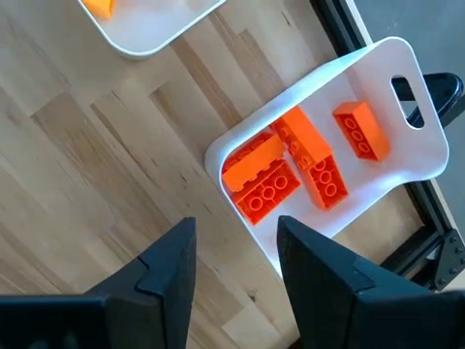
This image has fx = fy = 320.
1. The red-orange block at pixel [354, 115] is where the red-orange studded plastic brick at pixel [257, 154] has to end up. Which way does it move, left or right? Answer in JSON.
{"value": "right"}
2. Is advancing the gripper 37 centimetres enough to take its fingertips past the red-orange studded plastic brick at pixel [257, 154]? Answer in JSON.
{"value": true}
